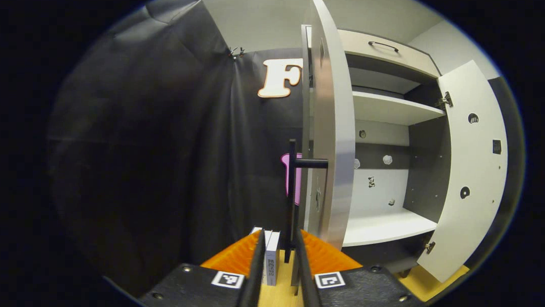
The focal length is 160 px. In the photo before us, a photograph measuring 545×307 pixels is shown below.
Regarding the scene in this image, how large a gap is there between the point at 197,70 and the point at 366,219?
0.955 m

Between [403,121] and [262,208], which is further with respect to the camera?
[262,208]

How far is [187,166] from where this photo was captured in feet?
1.876

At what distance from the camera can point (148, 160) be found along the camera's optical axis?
37.1 centimetres

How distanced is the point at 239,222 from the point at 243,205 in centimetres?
13.2

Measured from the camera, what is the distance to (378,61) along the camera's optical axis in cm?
35.1

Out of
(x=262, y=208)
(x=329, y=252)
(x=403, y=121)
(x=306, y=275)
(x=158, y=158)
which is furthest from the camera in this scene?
(x=262, y=208)

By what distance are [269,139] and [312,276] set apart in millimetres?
830

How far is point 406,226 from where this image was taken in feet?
1.184

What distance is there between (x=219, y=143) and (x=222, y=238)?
1.976 ft

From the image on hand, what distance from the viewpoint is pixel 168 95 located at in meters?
0.405

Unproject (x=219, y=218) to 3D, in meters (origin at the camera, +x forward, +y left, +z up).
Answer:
(0.772, 0.295, -0.394)

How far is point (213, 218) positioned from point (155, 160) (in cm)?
49.1

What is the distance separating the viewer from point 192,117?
1.902ft

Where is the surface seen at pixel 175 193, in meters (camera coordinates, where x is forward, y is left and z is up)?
(0.498, 0.358, -0.158)

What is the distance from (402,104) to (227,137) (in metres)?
0.839

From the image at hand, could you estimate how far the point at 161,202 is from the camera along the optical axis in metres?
0.418

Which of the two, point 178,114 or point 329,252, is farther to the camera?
point 178,114

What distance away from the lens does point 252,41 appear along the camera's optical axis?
940mm

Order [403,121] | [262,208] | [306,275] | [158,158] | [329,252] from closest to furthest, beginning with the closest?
[306,275] → [329,252] → [158,158] → [403,121] → [262,208]

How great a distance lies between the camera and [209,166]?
2.492ft

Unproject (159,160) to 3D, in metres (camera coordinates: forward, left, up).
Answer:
(0.418, 0.357, -0.019)

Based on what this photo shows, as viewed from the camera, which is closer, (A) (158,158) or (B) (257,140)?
(A) (158,158)
